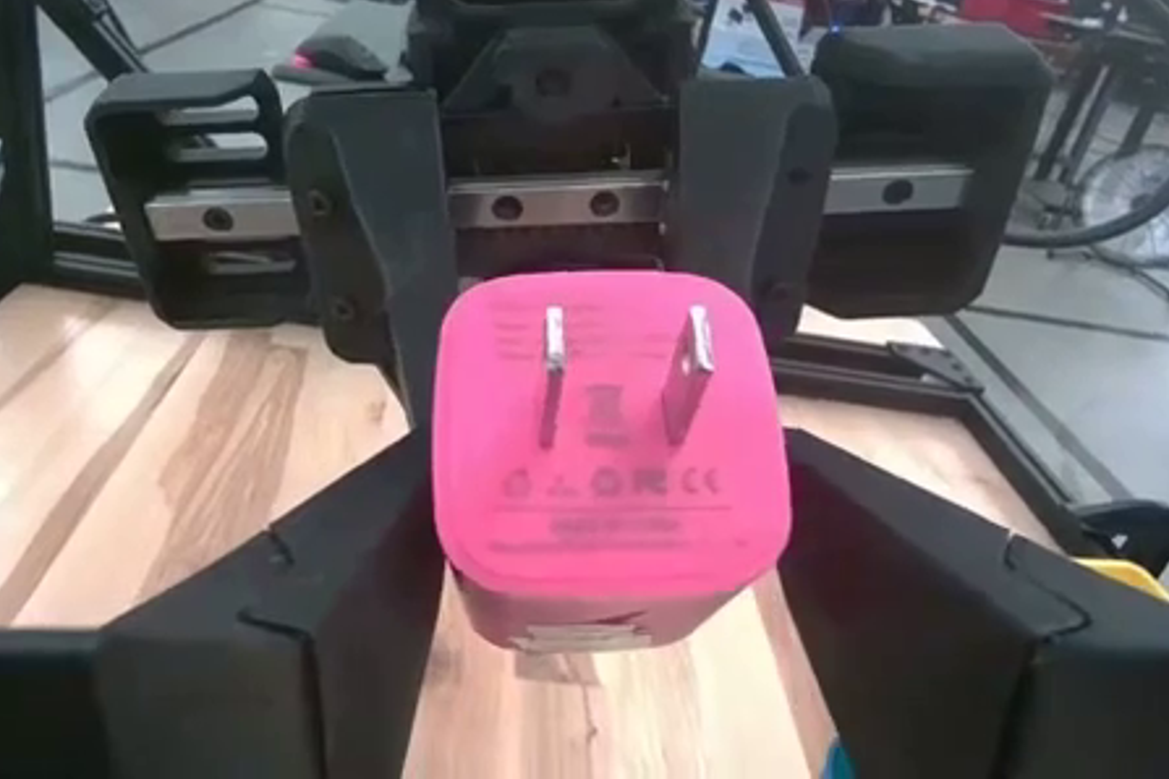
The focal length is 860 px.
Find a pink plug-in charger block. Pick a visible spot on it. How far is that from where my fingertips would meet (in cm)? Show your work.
Where the fingertips would meet: pixel (611, 461), depth ≈ 10.9 cm
Pink plug-in charger block: pixel (610, 461), depth ≈ 8.4 cm
Ahead = object depth - fingertip depth = 8.4 - 10.9 = -2.5 cm
Right of the fingertips ≈ -0.2 cm
Down from the fingertips ≈ -0.4 cm
Straight-line distance = sqrt(ahead^2 + right^2 + down^2) = sqrt((-2.5)^2 + (-0.2)^2 + (-0.4)^2) = 2.5 cm
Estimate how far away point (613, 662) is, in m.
0.406
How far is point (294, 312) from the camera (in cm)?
20.0
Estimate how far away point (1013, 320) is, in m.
3.228
